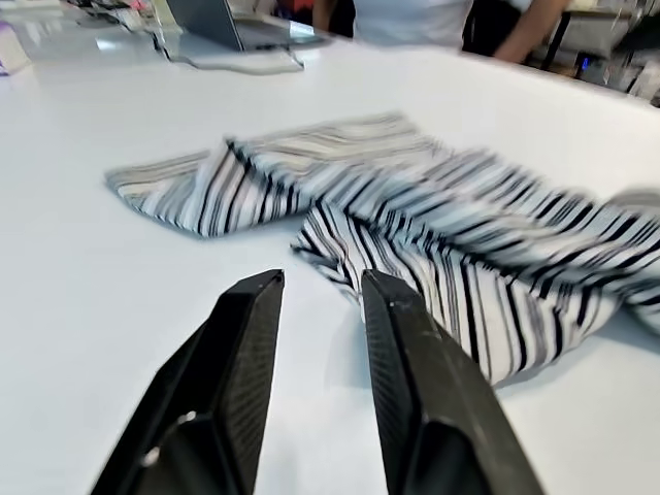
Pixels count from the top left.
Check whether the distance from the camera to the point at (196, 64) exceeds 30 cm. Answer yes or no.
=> Yes.
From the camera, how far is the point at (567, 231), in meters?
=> 0.218 m.
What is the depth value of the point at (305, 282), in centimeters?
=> 19.5 cm.
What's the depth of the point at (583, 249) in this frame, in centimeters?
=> 18.7 cm.
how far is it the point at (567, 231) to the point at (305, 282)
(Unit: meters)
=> 0.185 m.
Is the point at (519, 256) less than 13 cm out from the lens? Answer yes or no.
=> No.
